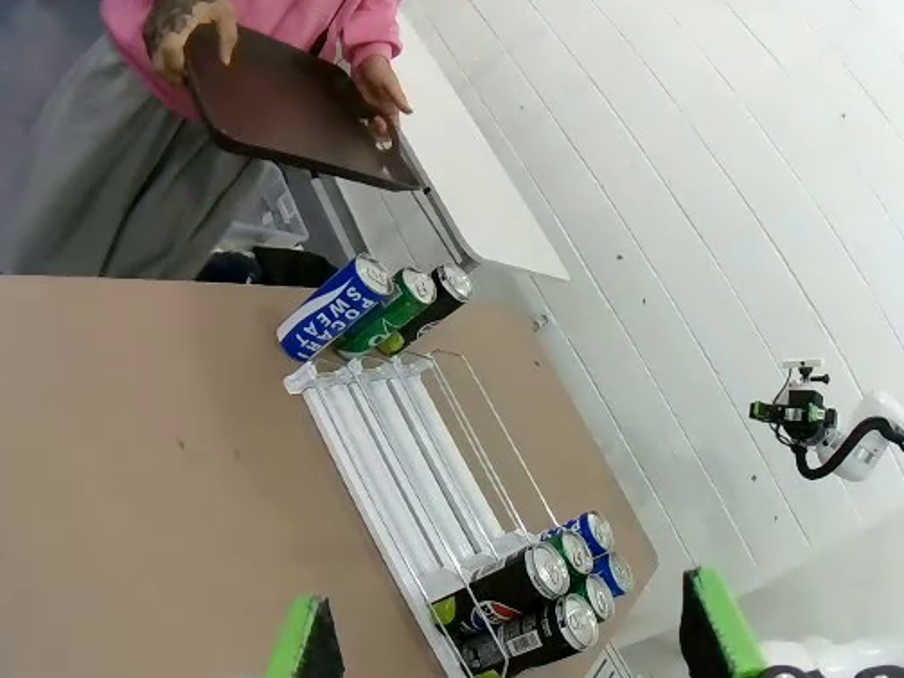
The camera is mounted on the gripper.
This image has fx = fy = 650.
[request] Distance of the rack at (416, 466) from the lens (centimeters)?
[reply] Looks like 73.6 cm.
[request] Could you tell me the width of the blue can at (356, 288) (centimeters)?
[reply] Around 5.2 cm, I'd say.
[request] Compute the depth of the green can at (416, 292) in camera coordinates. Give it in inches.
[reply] Roughly 27.2 in.
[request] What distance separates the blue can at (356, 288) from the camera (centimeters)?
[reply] Somewhere near 62.0 cm.
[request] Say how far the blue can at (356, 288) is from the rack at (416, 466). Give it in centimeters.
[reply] That's roughly 22.4 cm.
